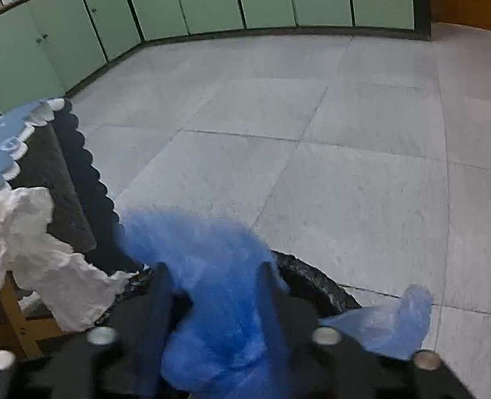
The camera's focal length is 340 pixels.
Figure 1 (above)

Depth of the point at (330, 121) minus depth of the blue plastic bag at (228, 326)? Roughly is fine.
1036 millimetres farther.
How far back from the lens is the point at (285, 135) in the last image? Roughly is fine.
Roughly 1128 millimetres.
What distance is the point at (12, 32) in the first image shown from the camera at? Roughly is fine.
About 1449 millimetres from the camera.
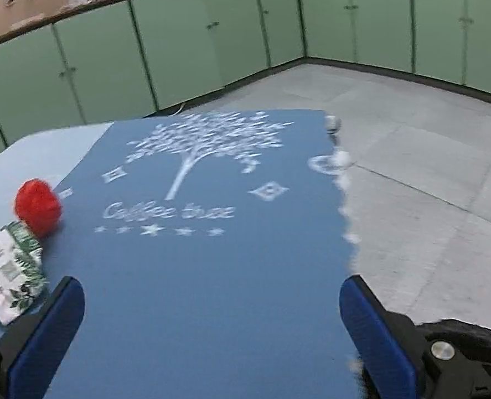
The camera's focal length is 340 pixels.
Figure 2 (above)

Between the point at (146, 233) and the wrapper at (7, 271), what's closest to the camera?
Looks like the wrapper at (7, 271).
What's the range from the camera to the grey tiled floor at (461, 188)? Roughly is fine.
Maybe 1032 millimetres.
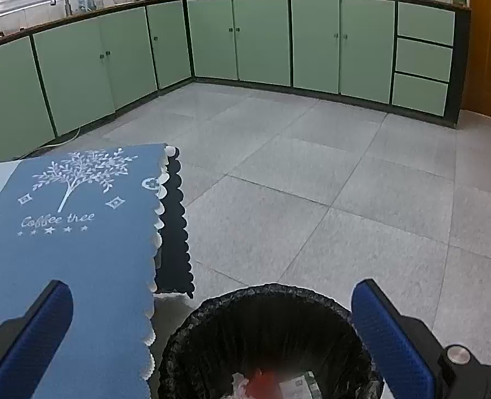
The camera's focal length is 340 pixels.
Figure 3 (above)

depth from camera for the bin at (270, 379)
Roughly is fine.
The depth is 608 millimetres.
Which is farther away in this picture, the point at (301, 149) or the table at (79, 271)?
The point at (301, 149) sits farther back.
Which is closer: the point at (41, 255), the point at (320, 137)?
The point at (41, 255) is closer.
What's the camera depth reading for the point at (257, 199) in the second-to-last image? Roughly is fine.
Somewhere near 298 millimetres.
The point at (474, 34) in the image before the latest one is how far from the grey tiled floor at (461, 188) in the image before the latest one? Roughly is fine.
~1110 millimetres
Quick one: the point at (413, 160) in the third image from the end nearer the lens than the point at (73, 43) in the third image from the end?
Yes
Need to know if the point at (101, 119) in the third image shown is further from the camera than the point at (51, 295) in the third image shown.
Yes
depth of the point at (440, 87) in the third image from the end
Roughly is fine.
Its depth is about 1189 millimetres.
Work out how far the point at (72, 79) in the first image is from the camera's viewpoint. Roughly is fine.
I'd estimate 1928 millimetres.
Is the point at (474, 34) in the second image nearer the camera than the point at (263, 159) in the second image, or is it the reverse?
The point at (263, 159) in the second image is in front.
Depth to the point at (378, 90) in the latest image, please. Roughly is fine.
It's 1982 millimetres away.
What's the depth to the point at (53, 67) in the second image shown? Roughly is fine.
1386 millimetres.
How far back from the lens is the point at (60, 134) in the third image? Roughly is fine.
The point at (60, 134) in the third image sits about 1876 millimetres away.
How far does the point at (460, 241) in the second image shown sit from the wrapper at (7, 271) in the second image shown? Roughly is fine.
Just about 1034 millimetres.
